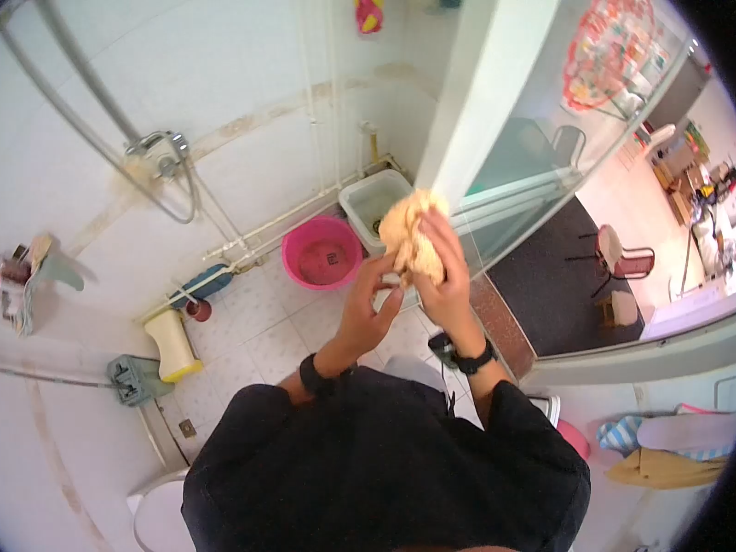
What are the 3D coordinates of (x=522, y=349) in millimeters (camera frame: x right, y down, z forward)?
(982, 450, 1545)

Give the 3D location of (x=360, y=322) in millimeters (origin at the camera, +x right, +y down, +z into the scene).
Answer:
(-9, 55, 338)

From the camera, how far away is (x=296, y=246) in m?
1.625

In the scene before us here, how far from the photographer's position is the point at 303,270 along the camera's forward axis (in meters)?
1.595

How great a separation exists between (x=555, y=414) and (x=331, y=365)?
1227 mm

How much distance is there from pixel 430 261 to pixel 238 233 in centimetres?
111.7

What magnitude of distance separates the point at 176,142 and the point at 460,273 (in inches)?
30.72

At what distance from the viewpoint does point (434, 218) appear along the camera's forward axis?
325 mm

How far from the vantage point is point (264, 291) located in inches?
61.59

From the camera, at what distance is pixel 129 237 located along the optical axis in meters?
0.763

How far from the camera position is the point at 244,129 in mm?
776

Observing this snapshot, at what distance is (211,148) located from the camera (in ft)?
2.454

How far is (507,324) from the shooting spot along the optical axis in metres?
1.557

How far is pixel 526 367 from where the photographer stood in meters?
1.554

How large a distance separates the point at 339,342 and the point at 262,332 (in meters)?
1.271

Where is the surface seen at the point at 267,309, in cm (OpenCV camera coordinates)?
(-56.3, 18.7, 151.5)
